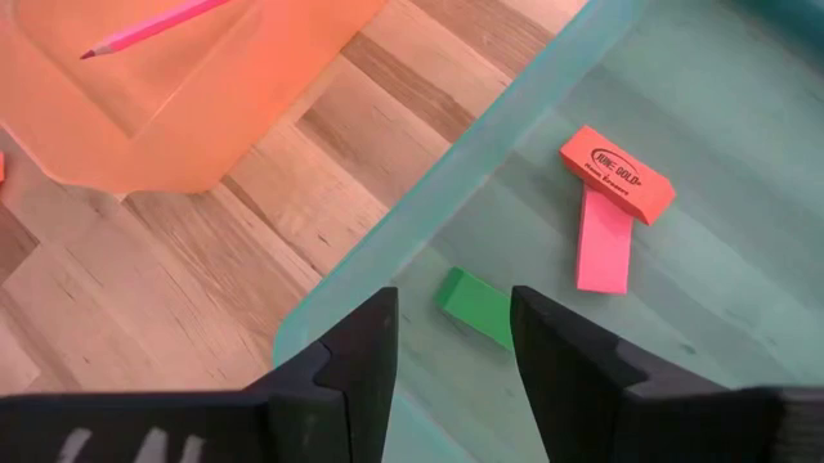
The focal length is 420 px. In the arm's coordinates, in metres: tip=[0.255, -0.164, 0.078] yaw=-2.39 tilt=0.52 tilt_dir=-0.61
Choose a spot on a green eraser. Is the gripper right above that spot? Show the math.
Green eraser: pixel (475, 306)
Spot straight below the gripper: (464, 300)
Gap right in the image ≈ 0.006 m
Gap up in the image ≈ -0.003 m
Image right, in the arm's axes = (cos(yaw), sin(yaw)) = (cos(-2.39), sin(-2.39)) = (-0.731, -0.683)
Image up, in the arm's axes = (-sin(yaw), cos(yaw)) = (0.683, -0.731)
Move = gap right × image right + gap up × image up = 0.006 × (-0.731, -0.683) + (-0.003) × (0.683, -0.731) = (-0.006, -0.002) m
New position = tip + move = (0.255, -0.164) + (-0.006, -0.002) = (0.249, -0.166) m
Distance to move = √((-0.006)² + (-0.002)²) = 0.006 m
Lined up (within 0.02 m)? 0.006 < 0.02, so yes
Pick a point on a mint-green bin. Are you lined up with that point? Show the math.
Mint-green bin: pixel (721, 153)
Spot straight below the gripper: (464, 300)
Gap right in the image ≈ 0.120 m
Gap up in the image ≈ 0.067 m
Image right, in the arm's axes = (cos(yaw), sin(yaw)) = (cos(-2.39), sin(-2.39)) = (-0.731, -0.683)
Image up, in the arm's axes = (-sin(yaw), cos(yaw)) = (0.683, -0.731)
Move = gap right × image right + gap up × image up = 0.120 × (-0.731, -0.683) + 0.067 × (0.683, -0.731) = (-0.042, -0.131) m
New position = tip + move = (0.255, -0.164) + (-0.042, -0.131) = (0.213, -0.295) m
Distance to move = √((-0.042)² + (-0.131)²) = 0.138 m
Lined up (within 0.02 m)? 0.138 ≥ 0.02, so no
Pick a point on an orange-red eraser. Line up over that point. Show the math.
Orange-red eraser: pixel (616, 172)
Spot straight below the gripper: (464, 300)
Gap right in the image ≈ 0.067 m
Gap up in the image ≈ 0.055 m
Image right, in the arm's axes = (cos(yaw), sin(yaw)) = (cos(-2.39), sin(-2.39)) = (-0.731, -0.683)
Image up, in the arm's axes = (-sin(yaw), cos(yaw)) = (0.683, -0.731)
Move = gap right × image right + gap up × image up = 0.067 × (-0.731, -0.683) + 0.055 × (0.683, -0.731) = (-0.011, -0.086) m
New position = tip + move = (0.255, -0.164) + (-0.011, -0.086) = (0.244, -0.250) m
Distance to move = √((-0.011)² + (-0.086)²) = 0.087 m
Lined up before moving (within 0.02 m)? 0.087 ≥ 0.02, so no
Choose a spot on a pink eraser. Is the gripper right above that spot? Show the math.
Pink eraser: pixel (603, 242)
Spot straight below the gripper: (464, 300)
Gap right in the image ≈ 0.062 m
Gap up in the image ≈ 0.025 m
Image right, in the arm's axes = (cos(yaw), sin(yaw)) = (cos(-2.39), sin(-2.39)) = (-0.731, -0.683)
Image up, in the arm's axes = (-sin(yaw), cos(yaw)) = (0.683, -0.731)
Move = gap right × image right + gap up × image up = 0.062 × (-0.731, -0.683) + 0.025 × (0.683, -0.731) = (-0.028, -0.061) m
New position = tip + move = (0.255, -0.164) + (-0.028, -0.061) = (0.227, -0.225) m
Distance to move = √((-0.028)² + (-0.061)²) = 0.067 m
Lined up (within 0.02 m)? 0.067 ≥ 0.02, so no
